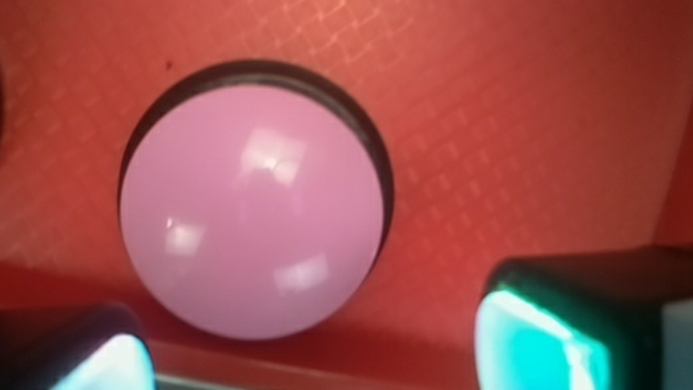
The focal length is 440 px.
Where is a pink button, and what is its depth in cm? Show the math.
Location: (250, 220)
Edge pixels: (256, 60), (256, 340)
Apparent size = 340 − 60 = 280 px
Physical size ≈ 8.1 cm
Depth = focal length × physical size ÷ apparent size = 440 × 8.1 ÷ 280 = 12.7 cm
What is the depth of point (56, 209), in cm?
14.6
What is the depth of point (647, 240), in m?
0.164
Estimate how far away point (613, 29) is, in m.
0.153
